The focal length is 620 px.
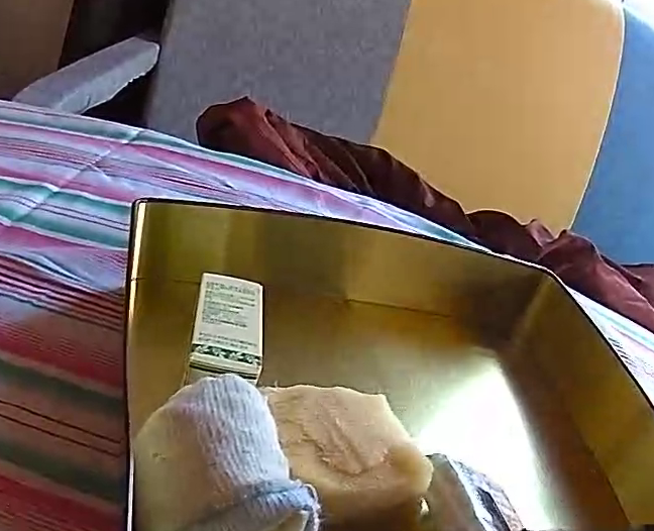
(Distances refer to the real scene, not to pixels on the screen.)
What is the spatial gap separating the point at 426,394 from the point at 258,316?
4.26 inches

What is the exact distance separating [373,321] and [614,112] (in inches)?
34.59

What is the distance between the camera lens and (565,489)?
0.312 m

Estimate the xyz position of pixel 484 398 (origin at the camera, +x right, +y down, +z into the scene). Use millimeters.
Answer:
(95, 72, 354)

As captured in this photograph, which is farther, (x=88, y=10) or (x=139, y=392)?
(x=88, y=10)

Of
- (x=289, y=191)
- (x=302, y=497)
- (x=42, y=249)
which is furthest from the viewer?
(x=289, y=191)

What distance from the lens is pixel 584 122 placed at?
1.026 metres

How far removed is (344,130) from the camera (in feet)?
3.439

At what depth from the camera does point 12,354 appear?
265 millimetres

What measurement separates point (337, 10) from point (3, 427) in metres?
0.938

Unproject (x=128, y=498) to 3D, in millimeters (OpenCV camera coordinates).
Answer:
(-55, 65, 158)

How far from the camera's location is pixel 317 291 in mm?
383

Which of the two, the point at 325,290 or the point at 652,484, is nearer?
the point at 652,484

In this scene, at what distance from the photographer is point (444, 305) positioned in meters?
0.411

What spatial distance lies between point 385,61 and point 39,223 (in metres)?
0.773

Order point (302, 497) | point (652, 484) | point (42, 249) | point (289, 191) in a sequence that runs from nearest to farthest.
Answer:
point (302, 497), point (652, 484), point (42, 249), point (289, 191)

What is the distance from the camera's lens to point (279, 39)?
101.2cm

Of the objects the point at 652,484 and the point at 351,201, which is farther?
the point at 351,201

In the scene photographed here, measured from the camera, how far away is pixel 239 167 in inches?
21.02

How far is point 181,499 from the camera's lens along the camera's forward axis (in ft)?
0.564

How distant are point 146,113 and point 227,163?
0.591 meters

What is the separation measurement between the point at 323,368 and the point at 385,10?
84.2cm

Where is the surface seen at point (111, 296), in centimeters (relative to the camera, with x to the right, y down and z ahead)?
(-11.8, 1.5, 32.6)
